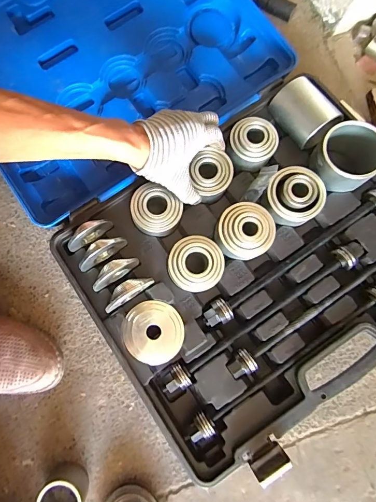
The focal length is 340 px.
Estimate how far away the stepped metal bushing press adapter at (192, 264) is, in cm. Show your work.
Opposite edges: (166, 265), (225, 265)
Physical size ≈ 8.2 cm
Size in the image = 225 − 166 = 59 px
Depth = focal length × physical size ÷ size in the image = 340 × 8.2 ÷ 59 = 47.3 cm
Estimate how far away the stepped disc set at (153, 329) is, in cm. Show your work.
Opposite edges: (153, 299), (153, 367)
Physical size ≈ 9.5 cm
Size in the image = 367 − 299 = 68 px
Depth = focal length × physical size ÷ size in the image = 340 × 9.5 ÷ 68 = 47.5 cm
